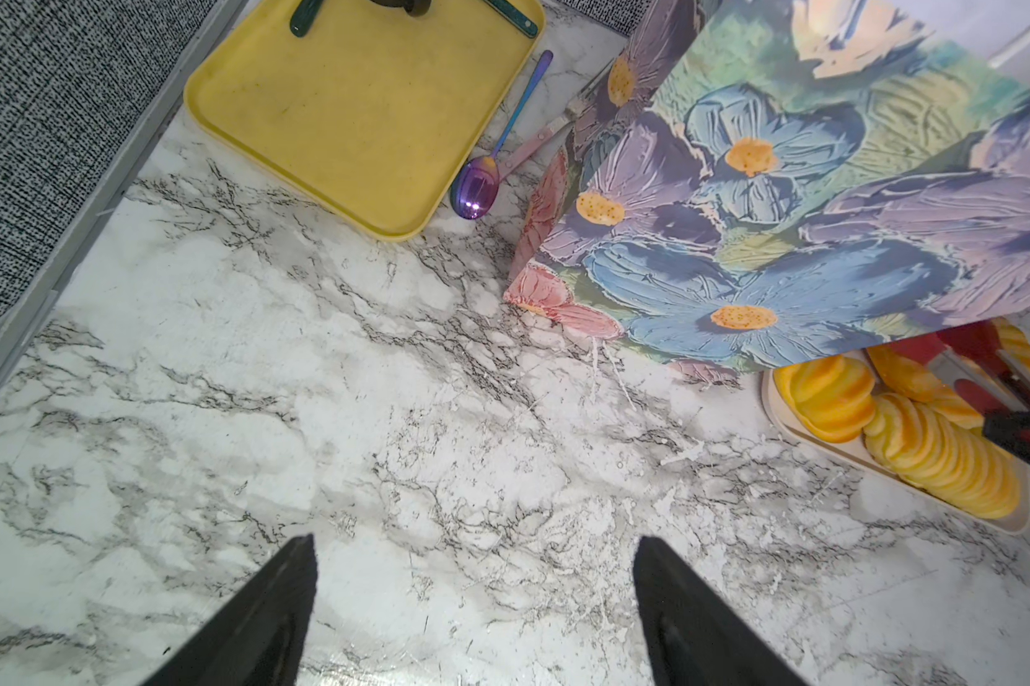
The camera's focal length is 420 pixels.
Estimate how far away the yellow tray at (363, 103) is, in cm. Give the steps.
Physical size ≈ 21.9 cm
Opposite edges: (258, 5), (474, 145)
Size in pixels = √((474 − 258)² + (145 − 5)²) = 257 px
Distance = focal length × physical size ÷ size in pixels = 420 × 21.9 ÷ 257 = 35.8 cm
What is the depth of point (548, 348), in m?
0.36
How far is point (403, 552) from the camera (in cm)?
30.0
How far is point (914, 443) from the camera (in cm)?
36.8
